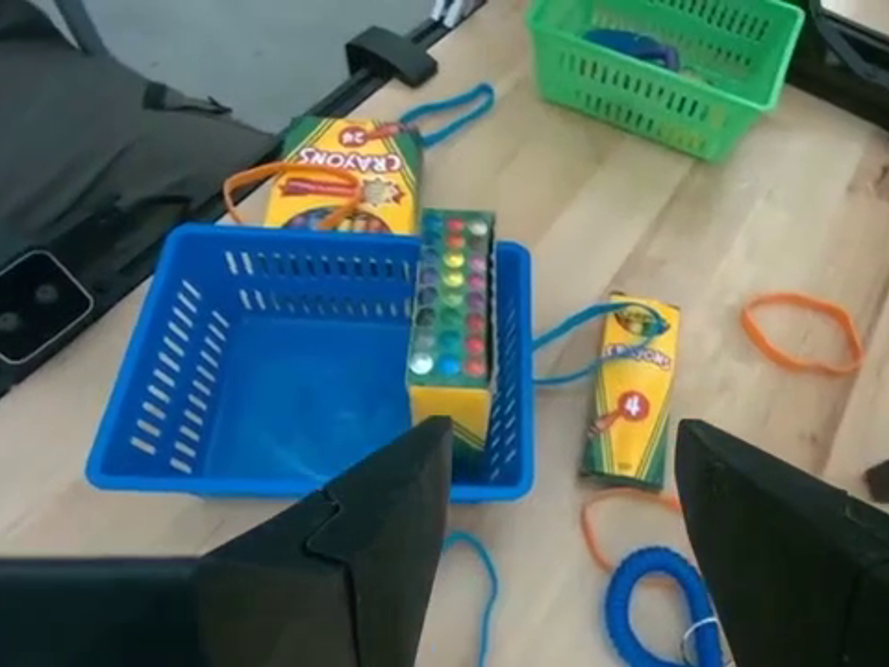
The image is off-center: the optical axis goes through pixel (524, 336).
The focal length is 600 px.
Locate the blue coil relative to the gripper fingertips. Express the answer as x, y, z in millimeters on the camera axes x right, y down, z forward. 49, 91, 144
